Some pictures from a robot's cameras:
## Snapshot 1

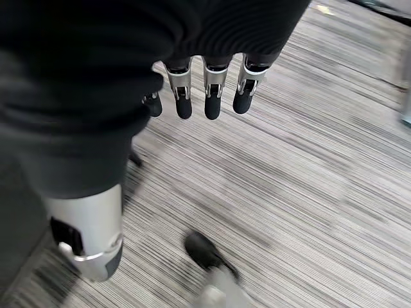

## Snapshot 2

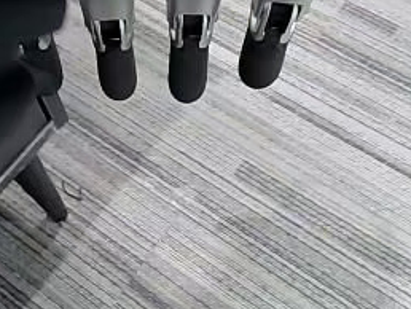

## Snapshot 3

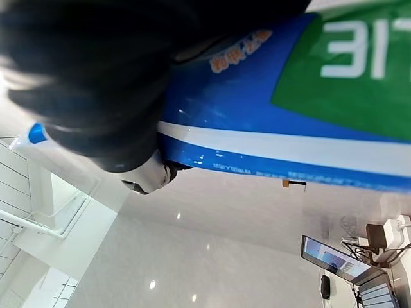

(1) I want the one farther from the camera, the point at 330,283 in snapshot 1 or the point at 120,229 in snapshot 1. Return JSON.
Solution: {"result": "point at 330,283 in snapshot 1"}
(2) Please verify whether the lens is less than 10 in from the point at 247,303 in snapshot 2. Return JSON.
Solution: {"result": false}
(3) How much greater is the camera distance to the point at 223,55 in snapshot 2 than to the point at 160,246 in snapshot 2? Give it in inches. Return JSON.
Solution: {"result_in": 5.7}
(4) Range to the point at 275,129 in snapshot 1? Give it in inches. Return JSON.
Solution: {"result_in": 26.3}
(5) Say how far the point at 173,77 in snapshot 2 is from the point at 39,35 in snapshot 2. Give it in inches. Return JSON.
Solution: {"result_in": 4.8}
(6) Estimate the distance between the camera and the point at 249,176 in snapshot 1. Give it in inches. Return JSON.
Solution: {"result_in": 24.5}
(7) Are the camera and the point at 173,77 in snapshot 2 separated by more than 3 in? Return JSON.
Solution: {"result": true}
